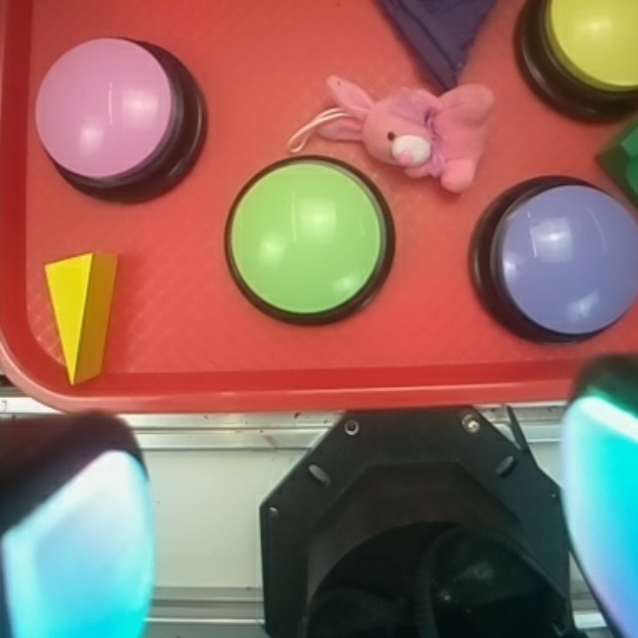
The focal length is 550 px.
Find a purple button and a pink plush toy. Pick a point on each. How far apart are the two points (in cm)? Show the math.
Purple button: pixel (106, 99), depth ≈ 27.7 cm
Pink plush toy: pixel (428, 132), depth ≈ 27.8 cm
Difference across the image ≈ 16.5 cm
Depth difference = 27.8 − 27.7 = 0.1 cm
Straight-line distance = √(difference across the image² + depth difference²) = √(16.5² + 0.1²) = 16.5 cm
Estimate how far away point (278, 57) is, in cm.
30.7
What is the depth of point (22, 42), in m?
0.301
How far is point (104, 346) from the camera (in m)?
0.294
